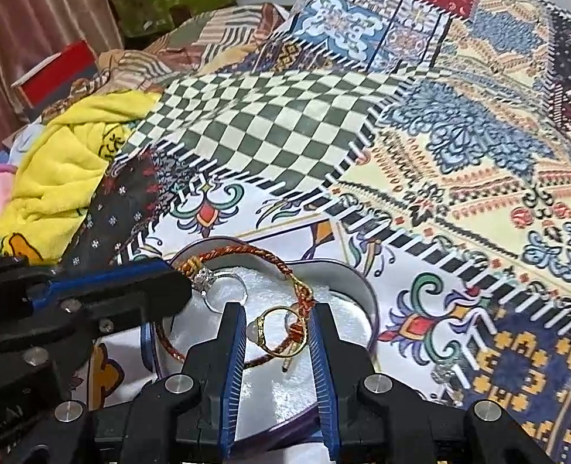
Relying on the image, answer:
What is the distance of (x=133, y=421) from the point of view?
0.063 metres

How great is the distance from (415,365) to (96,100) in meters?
0.488

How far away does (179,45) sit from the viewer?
92.2 cm

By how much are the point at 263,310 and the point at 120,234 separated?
141mm

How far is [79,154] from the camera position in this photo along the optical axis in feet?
1.331

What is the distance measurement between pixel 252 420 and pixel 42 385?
0.079m

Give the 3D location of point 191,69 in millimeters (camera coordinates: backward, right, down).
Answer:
(-807, -228, -401)

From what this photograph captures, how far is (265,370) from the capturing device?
140 mm

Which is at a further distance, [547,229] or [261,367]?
[547,229]

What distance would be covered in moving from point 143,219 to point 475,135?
234 mm

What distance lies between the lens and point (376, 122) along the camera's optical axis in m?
0.227

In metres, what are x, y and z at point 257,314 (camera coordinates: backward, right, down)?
(-0.159, -0.012, 0.037)

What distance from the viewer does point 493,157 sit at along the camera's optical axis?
19.5 cm

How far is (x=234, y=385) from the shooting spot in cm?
8.3

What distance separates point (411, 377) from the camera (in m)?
0.154

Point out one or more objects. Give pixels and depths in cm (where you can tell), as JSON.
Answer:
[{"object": "gold ring", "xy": [263, 329]}, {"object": "silver ring", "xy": [223, 292]}, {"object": "bracelet", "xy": [247, 250]}, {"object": "round tin", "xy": [368, 308], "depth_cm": 14.7}, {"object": "patchwork bedspread", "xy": [487, 144], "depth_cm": 20.4}]

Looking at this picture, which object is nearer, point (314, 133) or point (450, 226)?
point (450, 226)

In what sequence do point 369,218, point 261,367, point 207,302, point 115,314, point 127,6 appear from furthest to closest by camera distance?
point 127,6 → point 369,218 → point 207,302 → point 261,367 → point 115,314
